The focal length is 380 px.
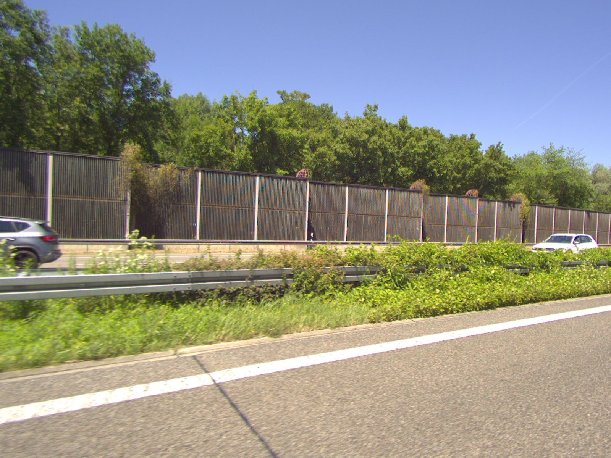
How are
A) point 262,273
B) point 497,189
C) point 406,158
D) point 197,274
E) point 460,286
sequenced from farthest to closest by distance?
point 497,189 → point 406,158 → point 460,286 → point 262,273 → point 197,274

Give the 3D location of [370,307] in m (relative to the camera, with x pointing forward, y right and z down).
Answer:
(6.81, 1.19, 1.38)

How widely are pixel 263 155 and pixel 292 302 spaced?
23698 millimetres

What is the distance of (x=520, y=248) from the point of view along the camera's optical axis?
34.2ft

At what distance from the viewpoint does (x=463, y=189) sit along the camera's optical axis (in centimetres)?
4389

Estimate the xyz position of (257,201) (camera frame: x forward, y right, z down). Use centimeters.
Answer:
(2789, -346, -193)

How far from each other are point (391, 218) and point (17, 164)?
26680mm

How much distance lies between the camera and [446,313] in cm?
709

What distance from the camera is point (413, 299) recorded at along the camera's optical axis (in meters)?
7.07

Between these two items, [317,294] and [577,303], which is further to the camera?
[577,303]

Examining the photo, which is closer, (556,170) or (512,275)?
(512,275)

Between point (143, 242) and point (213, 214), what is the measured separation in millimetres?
21174

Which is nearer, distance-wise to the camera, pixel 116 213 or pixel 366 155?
pixel 116 213

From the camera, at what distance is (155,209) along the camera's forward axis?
25477 millimetres

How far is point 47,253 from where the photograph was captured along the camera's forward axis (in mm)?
11737

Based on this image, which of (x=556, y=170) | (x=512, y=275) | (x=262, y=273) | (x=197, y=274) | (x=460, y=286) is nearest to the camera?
(x=197, y=274)

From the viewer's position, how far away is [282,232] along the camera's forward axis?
28.6 m

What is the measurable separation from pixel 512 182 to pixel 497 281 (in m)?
43.9

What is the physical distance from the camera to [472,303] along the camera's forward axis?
297 inches

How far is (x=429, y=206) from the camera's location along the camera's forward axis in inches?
1462

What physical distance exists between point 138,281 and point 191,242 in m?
21.1

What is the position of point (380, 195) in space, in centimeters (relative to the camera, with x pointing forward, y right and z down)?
(3338, 673, -290)

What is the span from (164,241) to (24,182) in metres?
7.85
